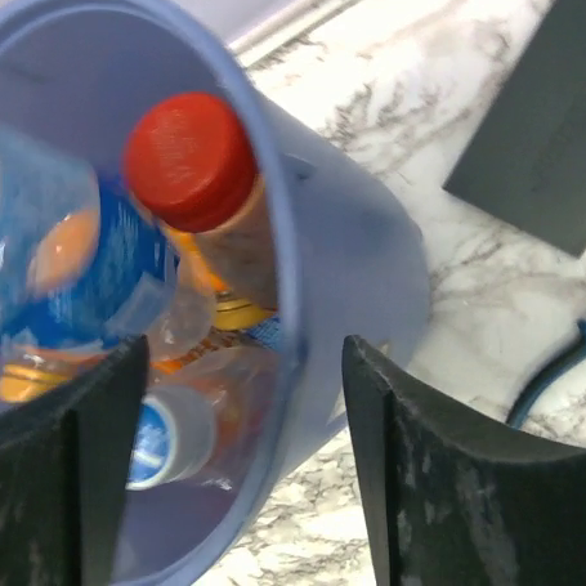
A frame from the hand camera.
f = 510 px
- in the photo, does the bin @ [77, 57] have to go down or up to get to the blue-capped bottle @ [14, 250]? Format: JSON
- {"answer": "down"}
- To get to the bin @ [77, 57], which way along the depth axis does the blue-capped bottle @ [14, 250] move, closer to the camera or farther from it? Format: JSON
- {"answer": "farther"}
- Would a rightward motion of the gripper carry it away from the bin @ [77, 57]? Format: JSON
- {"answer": true}
